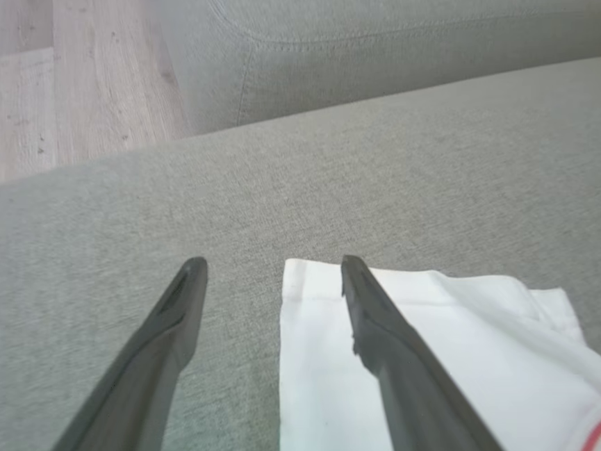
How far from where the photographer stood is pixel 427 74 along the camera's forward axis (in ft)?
1.236

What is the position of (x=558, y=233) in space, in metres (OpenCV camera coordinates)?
(0.130, 0.004, 0.178)

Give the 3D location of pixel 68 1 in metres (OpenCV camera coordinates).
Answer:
(-0.622, -0.606, 0.859)

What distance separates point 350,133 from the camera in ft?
0.717

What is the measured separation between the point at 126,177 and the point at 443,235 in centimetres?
17.3

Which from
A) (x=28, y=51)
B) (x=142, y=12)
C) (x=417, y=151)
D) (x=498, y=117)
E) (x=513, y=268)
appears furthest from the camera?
(x=142, y=12)

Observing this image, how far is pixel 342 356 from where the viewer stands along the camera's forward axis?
13.4cm

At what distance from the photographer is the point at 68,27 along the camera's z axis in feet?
2.637

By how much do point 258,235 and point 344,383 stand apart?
0.076m

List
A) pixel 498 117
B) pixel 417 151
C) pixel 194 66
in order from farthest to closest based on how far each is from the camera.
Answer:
1. pixel 194 66
2. pixel 498 117
3. pixel 417 151

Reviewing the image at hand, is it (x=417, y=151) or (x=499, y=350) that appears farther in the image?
(x=417, y=151)

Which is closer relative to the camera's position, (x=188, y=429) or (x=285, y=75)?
(x=188, y=429)

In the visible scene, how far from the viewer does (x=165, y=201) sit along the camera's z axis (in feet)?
0.572

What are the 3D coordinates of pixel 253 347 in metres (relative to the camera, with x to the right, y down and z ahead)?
(-0.019, 0.049, 0.133)

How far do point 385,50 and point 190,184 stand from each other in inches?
10.43

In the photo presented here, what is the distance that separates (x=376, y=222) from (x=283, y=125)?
95mm

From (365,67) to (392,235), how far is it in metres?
0.241

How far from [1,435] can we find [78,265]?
71mm

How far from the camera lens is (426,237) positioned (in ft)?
0.555

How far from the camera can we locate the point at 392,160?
0.662 feet

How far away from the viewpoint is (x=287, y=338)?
136mm

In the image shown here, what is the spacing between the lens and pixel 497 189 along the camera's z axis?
192mm

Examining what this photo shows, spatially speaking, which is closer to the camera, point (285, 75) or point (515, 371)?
point (515, 371)
